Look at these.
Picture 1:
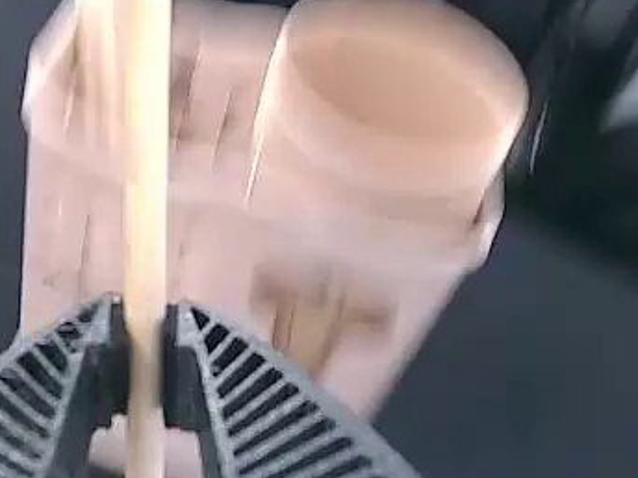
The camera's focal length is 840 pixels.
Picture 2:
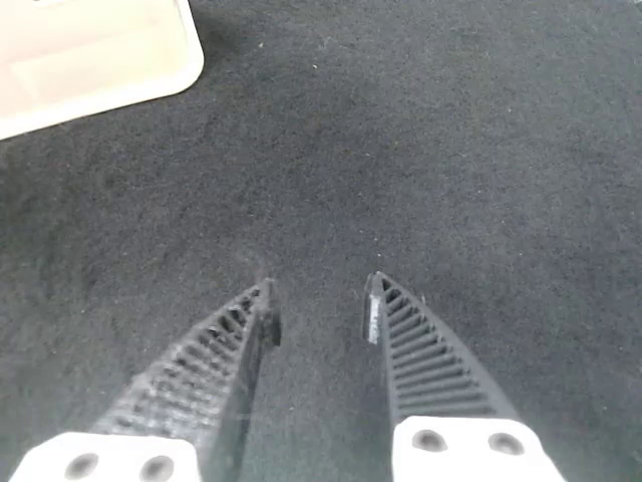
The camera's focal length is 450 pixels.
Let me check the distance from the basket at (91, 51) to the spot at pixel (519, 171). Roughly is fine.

18 centimeters

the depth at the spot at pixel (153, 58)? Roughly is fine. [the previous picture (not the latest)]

11 centimeters

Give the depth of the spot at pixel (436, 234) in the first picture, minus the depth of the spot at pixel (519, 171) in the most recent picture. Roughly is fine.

8 centimeters

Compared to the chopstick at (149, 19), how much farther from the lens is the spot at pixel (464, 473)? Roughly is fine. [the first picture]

28 centimeters

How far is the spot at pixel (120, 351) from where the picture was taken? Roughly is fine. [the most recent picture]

17 centimeters

